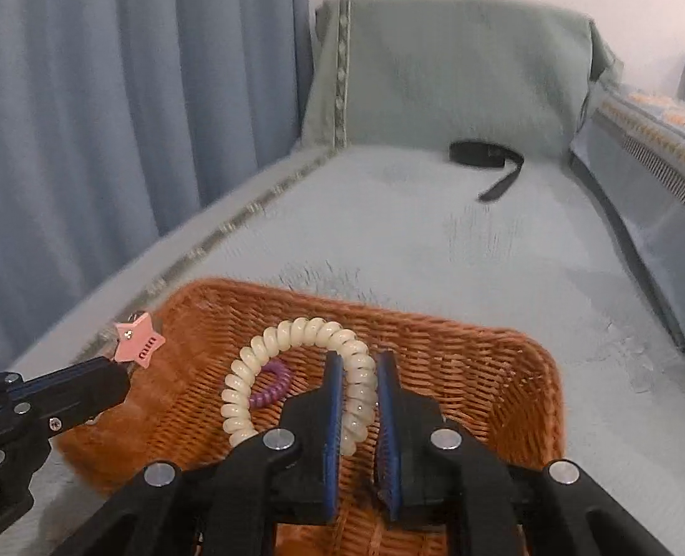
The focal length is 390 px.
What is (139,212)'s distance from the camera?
60.0 cm

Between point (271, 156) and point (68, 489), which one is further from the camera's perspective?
point (271, 156)

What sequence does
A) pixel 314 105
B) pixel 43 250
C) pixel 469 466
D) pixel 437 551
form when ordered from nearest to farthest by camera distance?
pixel 469 466 → pixel 437 551 → pixel 43 250 → pixel 314 105

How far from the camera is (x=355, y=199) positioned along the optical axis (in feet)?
2.10

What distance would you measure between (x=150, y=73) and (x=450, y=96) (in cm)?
71.7

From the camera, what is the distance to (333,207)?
613mm

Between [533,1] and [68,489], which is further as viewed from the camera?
[533,1]

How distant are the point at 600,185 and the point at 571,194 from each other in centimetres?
7.0

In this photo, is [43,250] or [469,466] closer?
[469,466]

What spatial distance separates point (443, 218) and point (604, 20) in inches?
37.14

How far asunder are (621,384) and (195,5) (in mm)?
901

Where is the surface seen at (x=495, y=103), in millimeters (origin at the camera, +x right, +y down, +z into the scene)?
(387, -449, 856)

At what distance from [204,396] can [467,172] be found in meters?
0.69

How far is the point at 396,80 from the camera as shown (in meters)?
0.92

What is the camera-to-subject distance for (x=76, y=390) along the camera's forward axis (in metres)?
0.11

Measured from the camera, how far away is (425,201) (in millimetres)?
616

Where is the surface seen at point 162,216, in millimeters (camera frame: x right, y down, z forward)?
(-347, -117, 676)

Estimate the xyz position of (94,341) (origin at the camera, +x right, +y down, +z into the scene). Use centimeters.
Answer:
(-27.3, 7.1, 35.5)

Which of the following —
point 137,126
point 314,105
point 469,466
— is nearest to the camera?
point 469,466

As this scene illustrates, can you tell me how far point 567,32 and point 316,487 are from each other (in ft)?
3.70

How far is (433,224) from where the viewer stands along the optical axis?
539mm

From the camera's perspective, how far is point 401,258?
45.7cm

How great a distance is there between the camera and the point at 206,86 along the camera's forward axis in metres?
0.70
